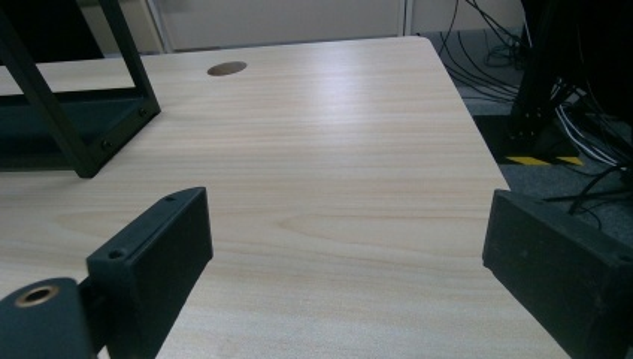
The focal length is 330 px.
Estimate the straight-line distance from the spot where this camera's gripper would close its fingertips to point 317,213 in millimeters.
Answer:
115

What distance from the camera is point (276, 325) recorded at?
0.165 metres

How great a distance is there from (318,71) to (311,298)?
0.337 metres

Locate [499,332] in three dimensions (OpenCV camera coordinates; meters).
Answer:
(0.086, 0.072, 0.152)

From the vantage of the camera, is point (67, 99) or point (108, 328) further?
point (67, 99)

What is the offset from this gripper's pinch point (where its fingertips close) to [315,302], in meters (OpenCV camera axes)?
(-0.009, 0.059, 0.060)

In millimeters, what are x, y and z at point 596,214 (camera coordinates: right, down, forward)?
(861, 108, 989)

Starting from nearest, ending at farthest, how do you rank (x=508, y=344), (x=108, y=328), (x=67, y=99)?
(x=108, y=328), (x=508, y=344), (x=67, y=99)

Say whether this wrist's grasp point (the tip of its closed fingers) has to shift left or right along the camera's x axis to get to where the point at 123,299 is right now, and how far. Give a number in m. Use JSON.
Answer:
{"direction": "left", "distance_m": 0.045}

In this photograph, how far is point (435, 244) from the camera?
0.195m

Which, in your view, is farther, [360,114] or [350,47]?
[350,47]

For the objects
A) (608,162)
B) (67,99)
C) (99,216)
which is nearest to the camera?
(99,216)

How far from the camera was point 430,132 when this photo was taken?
0.294 metres

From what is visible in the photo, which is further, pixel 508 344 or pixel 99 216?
pixel 99 216

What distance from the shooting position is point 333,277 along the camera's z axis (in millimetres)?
184

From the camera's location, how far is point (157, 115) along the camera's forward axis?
37.5 cm

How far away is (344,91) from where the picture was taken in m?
0.377

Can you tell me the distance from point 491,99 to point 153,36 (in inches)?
64.57

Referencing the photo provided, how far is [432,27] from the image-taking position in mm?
1384

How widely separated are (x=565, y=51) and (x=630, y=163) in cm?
45.0

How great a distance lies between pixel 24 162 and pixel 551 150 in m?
1.503

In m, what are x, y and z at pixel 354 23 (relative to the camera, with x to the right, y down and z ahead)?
(0.165, -0.671, 1.393)

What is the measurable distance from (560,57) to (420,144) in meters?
1.102

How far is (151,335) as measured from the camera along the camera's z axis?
0.215 feet

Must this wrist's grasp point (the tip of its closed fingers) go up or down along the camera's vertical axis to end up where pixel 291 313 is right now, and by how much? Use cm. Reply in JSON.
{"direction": "down", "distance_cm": 6.3}

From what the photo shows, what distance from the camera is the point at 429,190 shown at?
0.234m

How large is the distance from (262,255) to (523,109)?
1312 mm
